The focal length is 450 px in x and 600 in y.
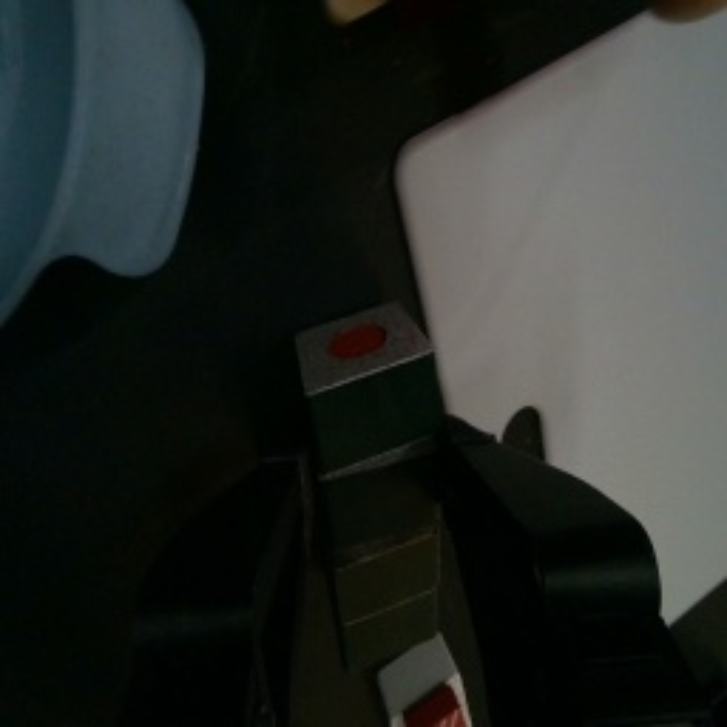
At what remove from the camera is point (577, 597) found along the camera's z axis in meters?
0.071

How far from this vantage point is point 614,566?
72 millimetres

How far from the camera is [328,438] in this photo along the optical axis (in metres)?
0.121

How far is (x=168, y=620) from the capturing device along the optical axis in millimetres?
69

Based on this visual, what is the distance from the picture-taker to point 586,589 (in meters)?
0.071
